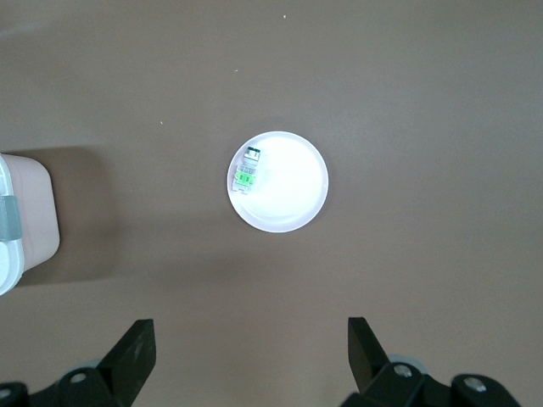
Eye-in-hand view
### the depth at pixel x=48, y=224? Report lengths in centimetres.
58.0 cm

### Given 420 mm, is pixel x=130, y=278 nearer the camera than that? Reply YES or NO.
NO

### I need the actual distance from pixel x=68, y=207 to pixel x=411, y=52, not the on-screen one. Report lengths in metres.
0.705 m

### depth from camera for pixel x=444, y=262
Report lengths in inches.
25.0 in

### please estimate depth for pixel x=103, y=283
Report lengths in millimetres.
635 mm

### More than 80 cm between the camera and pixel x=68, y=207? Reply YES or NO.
NO

